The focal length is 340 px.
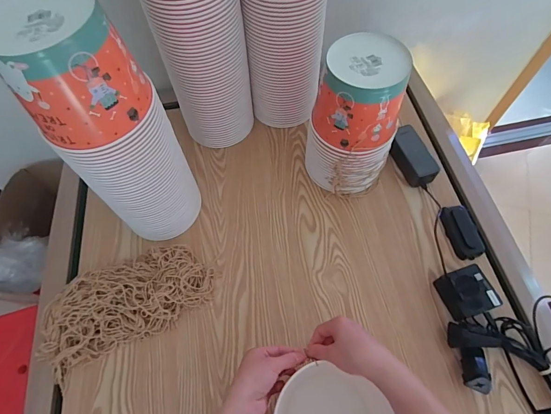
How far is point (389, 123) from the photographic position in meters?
0.577

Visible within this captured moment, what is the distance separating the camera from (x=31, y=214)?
3.541 ft

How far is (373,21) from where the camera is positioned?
1.178 meters

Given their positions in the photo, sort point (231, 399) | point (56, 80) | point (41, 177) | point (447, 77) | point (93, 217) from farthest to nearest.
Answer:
point (447, 77)
point (41, 177)
point (93, 217)
point (231, 399)
point (56, 80)

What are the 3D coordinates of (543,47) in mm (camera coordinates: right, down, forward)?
(878, -524, 1133)

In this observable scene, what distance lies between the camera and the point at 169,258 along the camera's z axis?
0.638 metres

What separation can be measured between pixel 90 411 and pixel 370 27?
132.9cm

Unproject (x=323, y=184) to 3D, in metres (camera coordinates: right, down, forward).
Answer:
(0.103, -0.050, 0.740)

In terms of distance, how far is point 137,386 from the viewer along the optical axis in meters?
0.579

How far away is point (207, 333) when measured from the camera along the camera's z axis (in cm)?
61.6

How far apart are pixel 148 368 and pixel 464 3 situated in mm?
1308

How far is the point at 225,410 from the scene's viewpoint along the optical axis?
1.313ft

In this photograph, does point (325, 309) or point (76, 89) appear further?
point (325, 309)

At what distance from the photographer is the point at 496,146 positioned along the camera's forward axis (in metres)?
2.017

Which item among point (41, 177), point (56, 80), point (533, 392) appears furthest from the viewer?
point (41, 177)

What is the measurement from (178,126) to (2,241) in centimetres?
66.6

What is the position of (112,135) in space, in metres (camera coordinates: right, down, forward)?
(-0.208, -0.091, 0.422)

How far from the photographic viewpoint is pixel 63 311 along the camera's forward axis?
582 millimetres

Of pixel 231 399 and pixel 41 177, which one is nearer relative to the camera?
pixel 231 399

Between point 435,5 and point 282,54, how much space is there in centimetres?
75.0

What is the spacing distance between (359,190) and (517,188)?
4.586 ft

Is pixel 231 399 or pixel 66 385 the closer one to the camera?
pixel 231 399

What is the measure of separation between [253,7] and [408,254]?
544 mm
